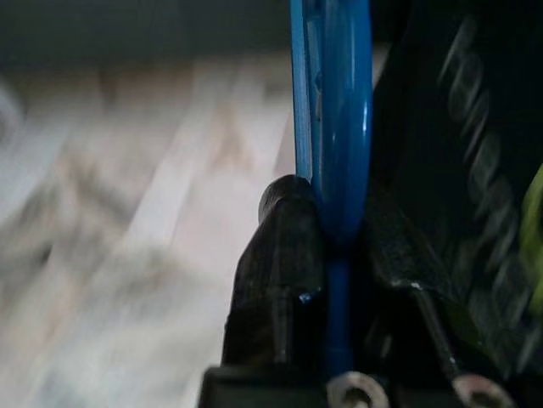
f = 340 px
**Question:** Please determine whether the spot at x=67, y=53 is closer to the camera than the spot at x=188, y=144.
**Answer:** Yes

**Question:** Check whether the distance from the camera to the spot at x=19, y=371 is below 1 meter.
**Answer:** Yes

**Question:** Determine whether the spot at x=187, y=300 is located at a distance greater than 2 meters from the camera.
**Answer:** No

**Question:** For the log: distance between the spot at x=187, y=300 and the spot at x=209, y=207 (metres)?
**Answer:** Just about 0.237 meters.

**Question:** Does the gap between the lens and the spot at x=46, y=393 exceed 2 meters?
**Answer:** No

